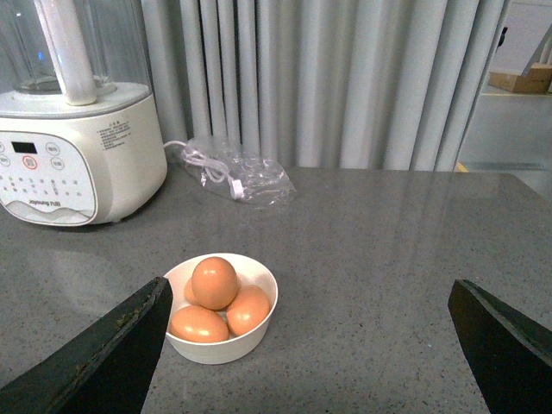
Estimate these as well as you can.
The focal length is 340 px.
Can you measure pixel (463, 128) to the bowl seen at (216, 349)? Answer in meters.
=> Straight line: 0.60 m.
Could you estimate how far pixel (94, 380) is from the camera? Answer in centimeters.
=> About 7 cm from the camera.
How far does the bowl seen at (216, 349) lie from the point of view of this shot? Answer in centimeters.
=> About 29 cm from the camera.
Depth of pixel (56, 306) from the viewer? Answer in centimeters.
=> 37 cm or so.
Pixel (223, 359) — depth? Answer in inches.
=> The camera is 12 in from pixel (223, 359).
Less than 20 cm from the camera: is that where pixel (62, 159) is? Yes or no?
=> no
